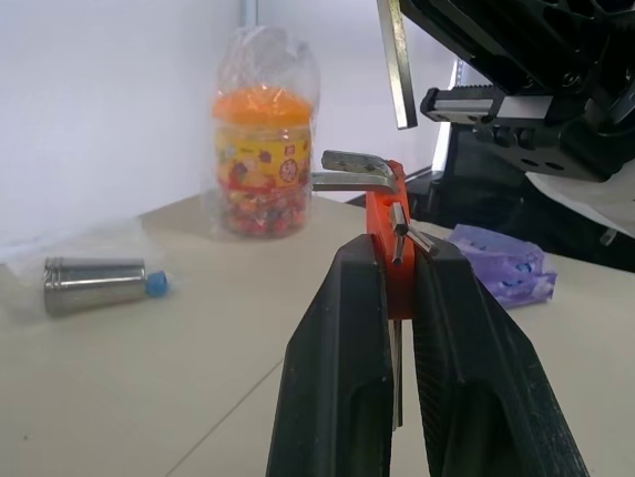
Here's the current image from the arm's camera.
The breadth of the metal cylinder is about fifty millimetres.
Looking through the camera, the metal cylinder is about four hundred thirty millimetres away.
